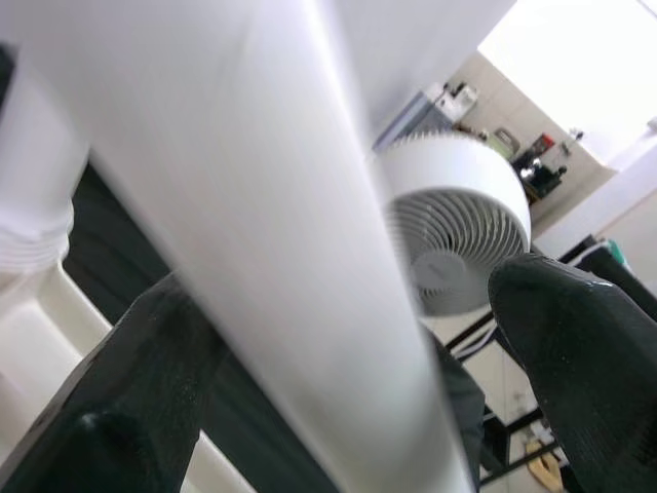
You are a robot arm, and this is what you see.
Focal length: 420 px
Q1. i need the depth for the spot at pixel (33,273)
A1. The distance from the camera to the spot at pixel (33,273) is 21.2 centimetres.

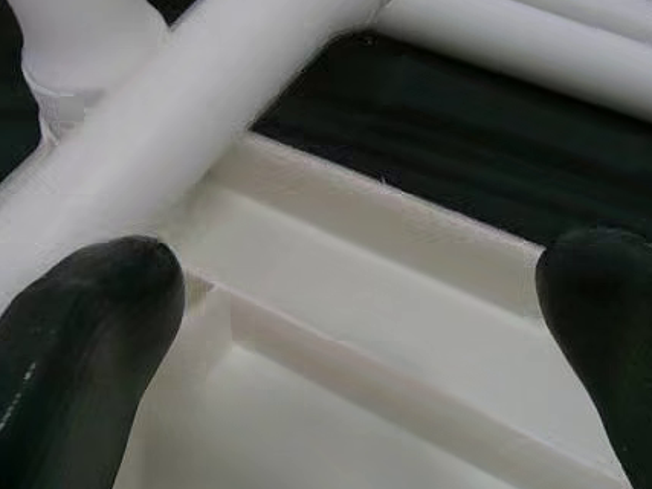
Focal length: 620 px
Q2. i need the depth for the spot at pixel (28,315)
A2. The distance from the camera to the spot at pixel (28,315) is 6.9 centimetres.

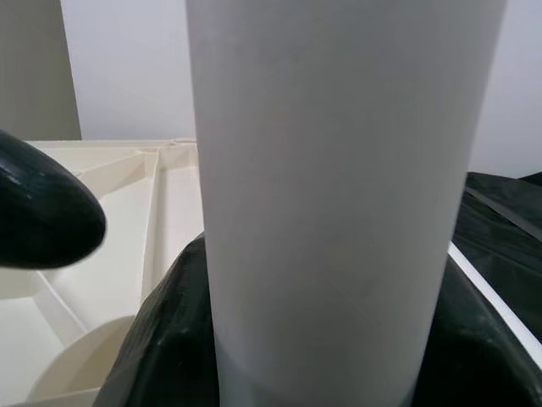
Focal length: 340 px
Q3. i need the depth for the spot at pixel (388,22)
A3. The distance from the camera to the spot at pixel (388,22) is 4.1 centimetres.

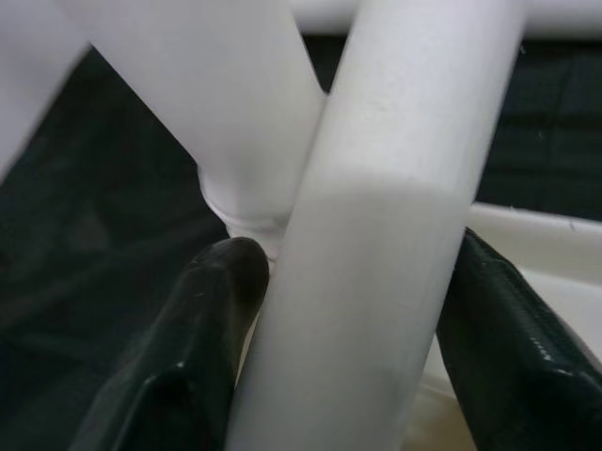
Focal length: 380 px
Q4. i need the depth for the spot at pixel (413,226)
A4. The distance from the camera to the spot at pixel (413,226) is 6.8 centimetres.

